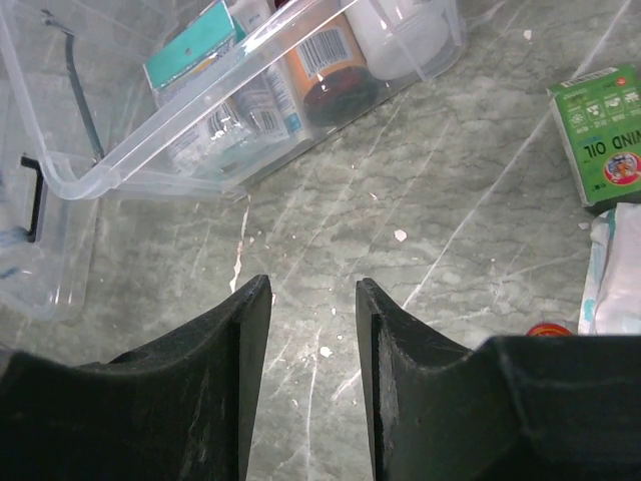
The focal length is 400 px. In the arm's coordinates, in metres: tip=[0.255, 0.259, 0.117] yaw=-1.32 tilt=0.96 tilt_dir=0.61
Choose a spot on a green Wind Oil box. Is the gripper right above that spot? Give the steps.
Green Wind Oil box: at (595, 105)
Where the gripper would land: (399, 263)
Offset right in the picture ≈ 0.100 m
Offset up in the picture ≈ 0.079 m
Picture right, in the arm's axes = (cos(yaw), sin(yaw)) = (cos(-1.32), sin(-1.32)) = (0.248, -0.969)
Picture up, in the arm's axes = (-sin(yaw), cos(yaw)) = (0.969, 0.248)
Move = offset right × picture right + offset up × picture up = 0.100 × (0.248, -0.969) + 0.079 × (0.969, 0.248) = (0.101, -0.077) m
New position = tip + move = (0.255, 0.259) + (0.101, -0.077) = (0.356, 0.182) m
Length of the move = √(0.101² + (-0.077)²) = 0.127 m
Lined up (within 0.02 m)? 0.127 ≥ 0.02, so no
